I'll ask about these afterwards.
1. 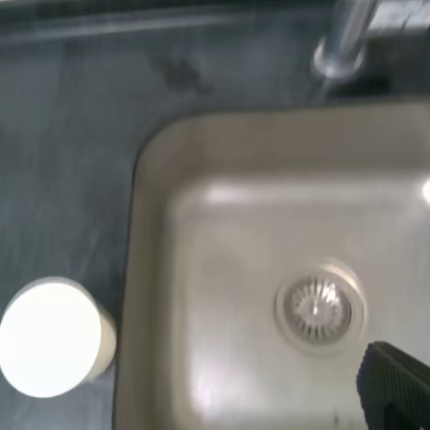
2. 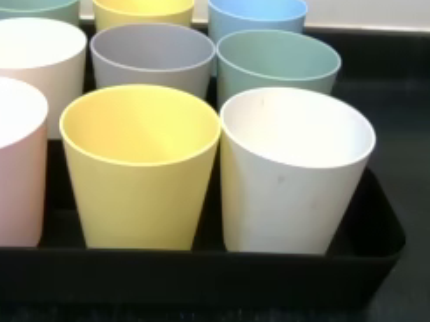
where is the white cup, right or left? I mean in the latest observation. Right
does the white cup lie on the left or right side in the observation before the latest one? Left
